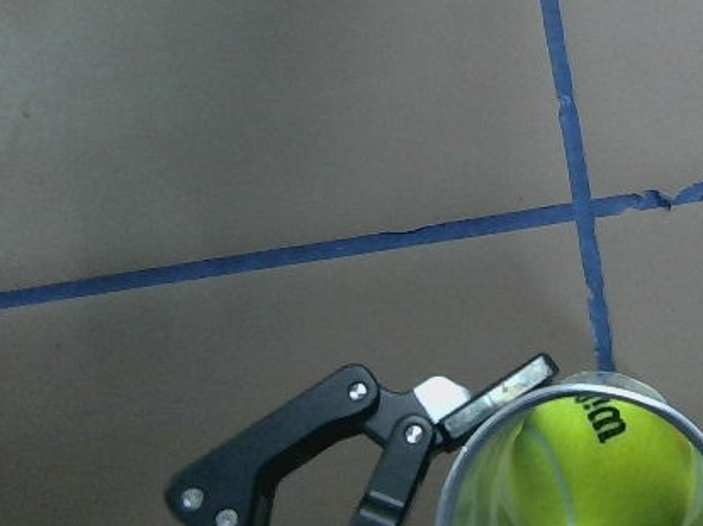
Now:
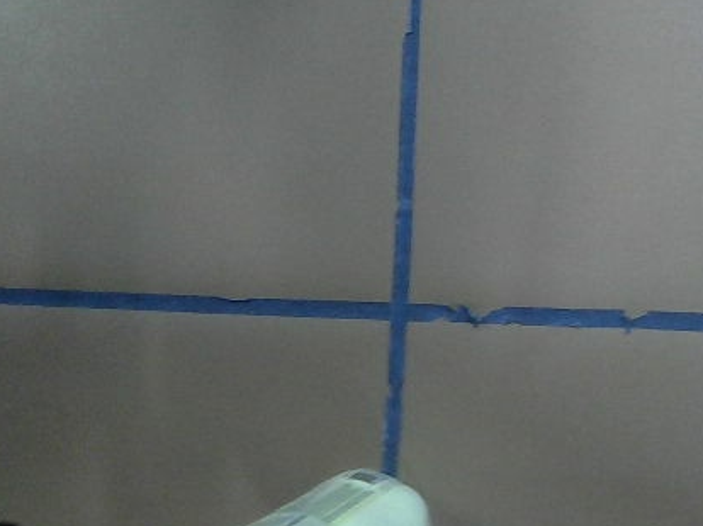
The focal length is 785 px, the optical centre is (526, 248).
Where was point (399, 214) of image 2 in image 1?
[563, 112]
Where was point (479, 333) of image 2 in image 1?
[674, 214]
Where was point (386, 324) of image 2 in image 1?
[572, 225]
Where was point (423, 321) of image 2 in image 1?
[612, 214]
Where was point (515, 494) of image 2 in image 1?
out of view
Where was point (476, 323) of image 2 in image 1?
[668, 205]
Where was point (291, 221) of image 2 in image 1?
[451, 141]
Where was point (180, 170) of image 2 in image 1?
[325, 114]
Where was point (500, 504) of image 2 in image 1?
out of view
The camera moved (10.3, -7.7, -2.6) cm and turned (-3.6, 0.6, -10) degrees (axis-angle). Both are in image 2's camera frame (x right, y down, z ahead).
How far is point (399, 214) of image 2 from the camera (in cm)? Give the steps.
In image 1: (563, 112)
Lens distortion: small
Without the rotation = (563, 112) rotated by (3.6, -0.6, 10) degrees = (583, 69)
Parallax in x = 583 - 399 = 184 px
Pixels from centre = 583 - 526 = 57 px
Depth = (focal length · move right - pixels from centre · move ahead) / parallax = (785 · 10.3 - 57 · (-2.6)) / 184 = (8085.5 - (-148.2)) / 184 = 8233.7 / 184 = 44.7 cm
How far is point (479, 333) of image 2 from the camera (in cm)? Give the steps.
In image 1: (674, 214)
Lens distortion: small
Without the rotation = (674, 214) rotated by (3.6, -0.6, 10) degrees = (674, 190)
Parallax in x = 674 - 479 = 195 px
Pixels from centre = 674 - 526 = 148 px
Depth = (focal length · move right - pixels from centre · move ahead) / parallax = (785 · 10.3 - 148 · (-2.6)) / 195 = (8085.5 - (-384.8)) / 195 = 8470.3 / 195 = 43.4 cm
